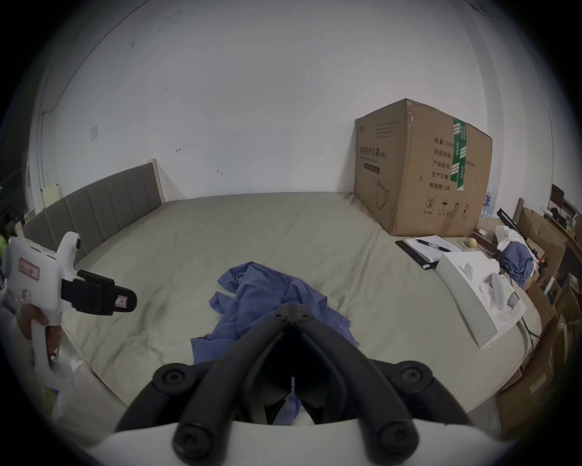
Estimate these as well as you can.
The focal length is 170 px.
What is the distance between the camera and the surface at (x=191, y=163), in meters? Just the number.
1.072
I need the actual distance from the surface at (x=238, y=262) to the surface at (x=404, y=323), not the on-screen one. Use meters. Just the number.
0.440
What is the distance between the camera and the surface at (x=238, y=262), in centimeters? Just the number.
46.9
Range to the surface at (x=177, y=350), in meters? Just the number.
0.224
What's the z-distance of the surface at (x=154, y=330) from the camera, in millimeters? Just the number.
249
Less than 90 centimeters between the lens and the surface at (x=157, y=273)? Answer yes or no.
Yes
